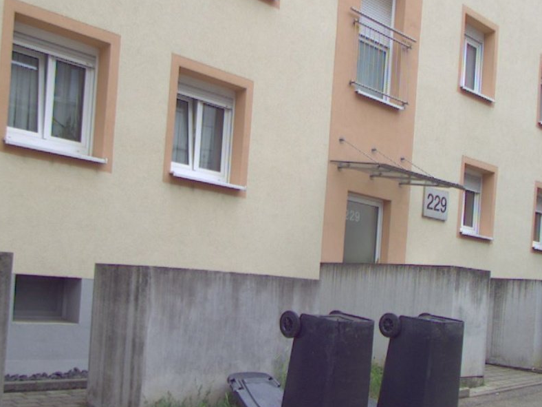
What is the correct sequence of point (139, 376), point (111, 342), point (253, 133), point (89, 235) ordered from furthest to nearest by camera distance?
point (253, 133), point (89, 235), point (111, 342), point (139, 376)

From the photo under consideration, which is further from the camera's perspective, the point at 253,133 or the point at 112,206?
the point at 253,133

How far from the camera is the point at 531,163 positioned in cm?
1496

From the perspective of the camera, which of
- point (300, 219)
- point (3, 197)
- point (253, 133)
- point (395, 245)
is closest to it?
point (3, 197)

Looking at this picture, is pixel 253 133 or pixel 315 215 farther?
pixel 315 215

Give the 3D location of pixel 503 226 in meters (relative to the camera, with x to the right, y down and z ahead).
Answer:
(4.60, 0.47, 14.12)

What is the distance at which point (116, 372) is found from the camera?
17.9 ft

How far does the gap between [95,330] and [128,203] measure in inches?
94.7

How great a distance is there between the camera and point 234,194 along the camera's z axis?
905 cm

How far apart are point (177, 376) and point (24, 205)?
9.08 ft

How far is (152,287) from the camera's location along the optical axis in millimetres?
5247

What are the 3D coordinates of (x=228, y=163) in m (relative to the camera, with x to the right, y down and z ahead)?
(-0.60, -0.51, 9.33)

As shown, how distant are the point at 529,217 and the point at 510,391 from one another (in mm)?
7549

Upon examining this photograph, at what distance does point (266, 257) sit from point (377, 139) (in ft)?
9.97

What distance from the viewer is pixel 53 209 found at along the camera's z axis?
7194mm

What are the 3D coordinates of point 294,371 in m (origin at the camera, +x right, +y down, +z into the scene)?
(0.17, 1.22, 5.08)

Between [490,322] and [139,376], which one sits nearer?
[139,376]

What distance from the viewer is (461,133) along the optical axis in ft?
42.6

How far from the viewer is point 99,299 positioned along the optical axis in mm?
5743

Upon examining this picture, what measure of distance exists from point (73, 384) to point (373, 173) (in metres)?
6.10

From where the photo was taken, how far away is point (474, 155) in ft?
43.7

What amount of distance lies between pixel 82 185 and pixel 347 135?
4656 mm

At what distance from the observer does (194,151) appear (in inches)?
353
